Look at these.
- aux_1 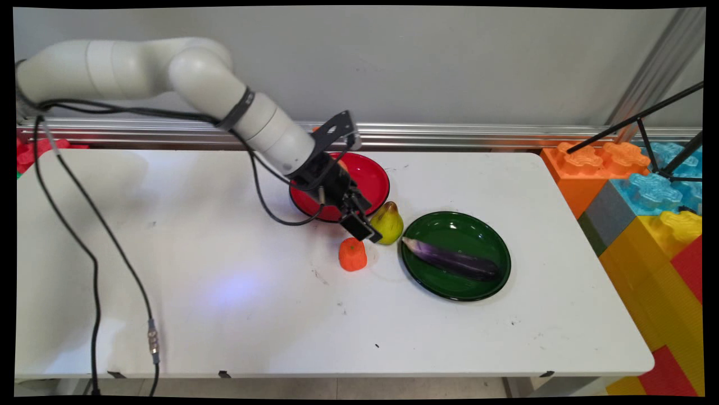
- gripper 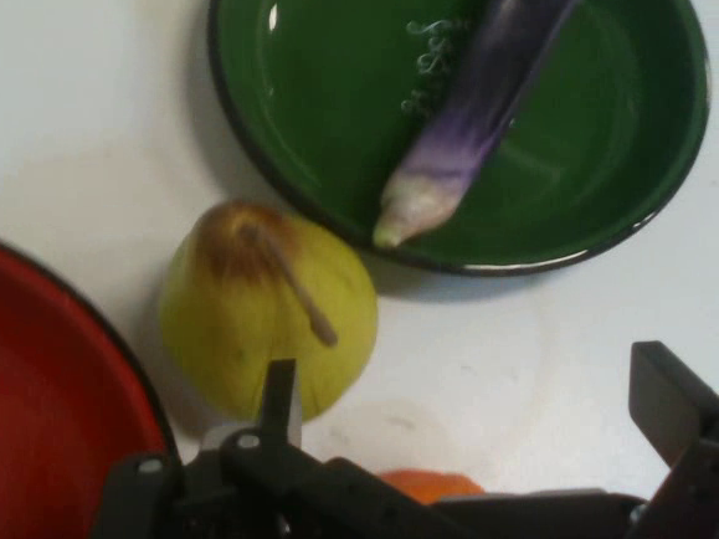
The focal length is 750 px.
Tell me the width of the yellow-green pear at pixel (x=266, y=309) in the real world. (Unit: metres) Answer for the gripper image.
About 0.07 m.
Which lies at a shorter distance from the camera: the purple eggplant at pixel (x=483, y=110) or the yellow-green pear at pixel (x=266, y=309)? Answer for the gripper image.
The yellow-green pear sits closer.
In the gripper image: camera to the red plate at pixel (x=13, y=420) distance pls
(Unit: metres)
Roughly 0.28 m.
